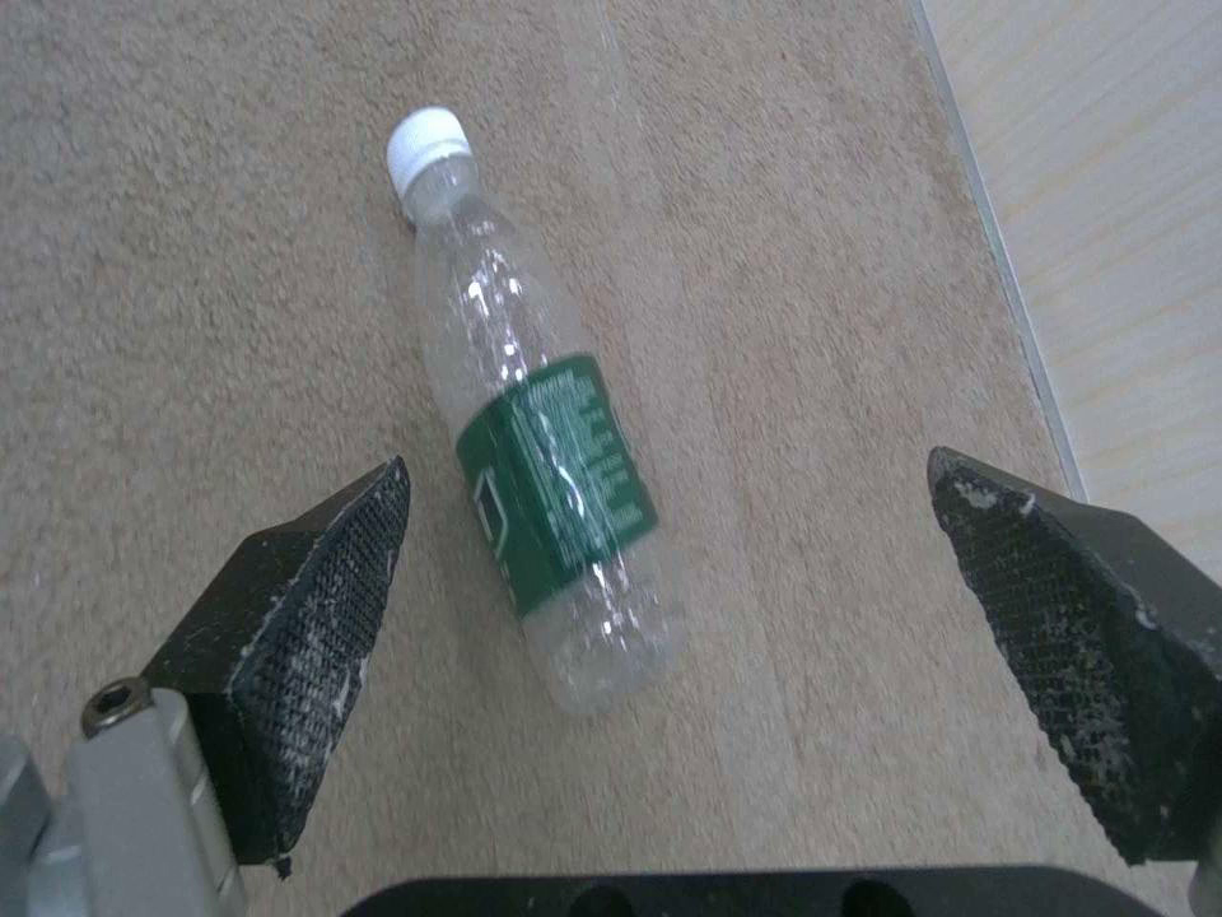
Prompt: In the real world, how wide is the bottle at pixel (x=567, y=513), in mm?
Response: Maybe 55 mm.

